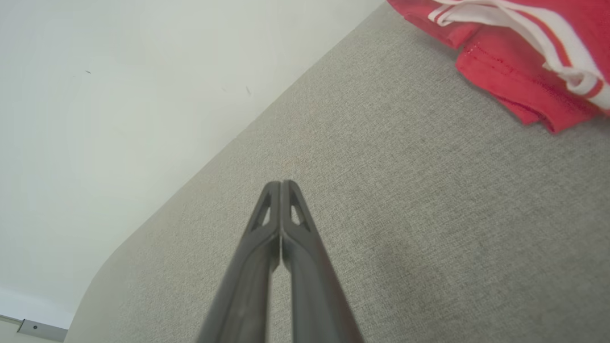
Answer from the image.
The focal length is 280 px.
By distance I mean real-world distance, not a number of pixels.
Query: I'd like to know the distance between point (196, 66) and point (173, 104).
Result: roughly 9.1 centimetres
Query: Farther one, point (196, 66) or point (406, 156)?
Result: point (196, 66)
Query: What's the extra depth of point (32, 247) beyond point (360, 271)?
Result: roughly 51.4 centimetres
